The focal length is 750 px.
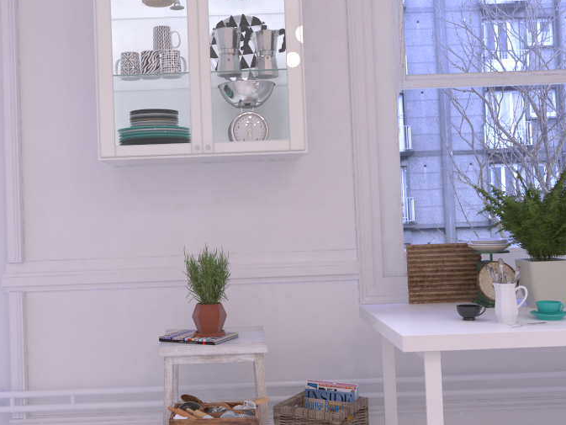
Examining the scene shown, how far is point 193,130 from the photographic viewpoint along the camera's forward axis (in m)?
2.89

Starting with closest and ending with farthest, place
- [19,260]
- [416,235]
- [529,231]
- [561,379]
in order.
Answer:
1. [529,231]
2. [19,260]
3. [561,379]
4. [416,235]

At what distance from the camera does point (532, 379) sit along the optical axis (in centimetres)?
341

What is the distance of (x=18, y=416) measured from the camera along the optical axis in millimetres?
3211

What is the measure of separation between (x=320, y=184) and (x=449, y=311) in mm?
842

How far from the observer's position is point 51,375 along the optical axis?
10.6 ft

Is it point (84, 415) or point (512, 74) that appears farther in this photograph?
point (512, 74)

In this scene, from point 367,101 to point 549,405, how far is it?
1.55 metres

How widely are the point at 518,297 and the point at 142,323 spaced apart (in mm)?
1656

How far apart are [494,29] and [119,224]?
1953 millimetres

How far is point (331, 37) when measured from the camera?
3.33 meters

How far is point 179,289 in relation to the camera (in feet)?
10.8

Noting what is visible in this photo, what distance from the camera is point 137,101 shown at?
2.88m

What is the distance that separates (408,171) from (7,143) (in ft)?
13.9

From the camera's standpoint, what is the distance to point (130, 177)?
3265mm

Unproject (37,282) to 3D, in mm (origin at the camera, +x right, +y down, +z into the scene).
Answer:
(-1076, 307, 3213)

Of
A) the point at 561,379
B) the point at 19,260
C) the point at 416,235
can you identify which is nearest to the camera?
the point at 19,260

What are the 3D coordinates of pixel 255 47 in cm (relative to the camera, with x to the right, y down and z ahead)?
(-11, -65, 291)

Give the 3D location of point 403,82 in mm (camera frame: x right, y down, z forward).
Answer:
(556, -606, 3493)

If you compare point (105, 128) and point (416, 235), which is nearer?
point (105, 128)

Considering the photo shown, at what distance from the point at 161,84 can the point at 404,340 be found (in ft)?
4.42

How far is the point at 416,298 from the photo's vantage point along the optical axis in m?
3.04

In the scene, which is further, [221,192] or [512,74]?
[512,74]
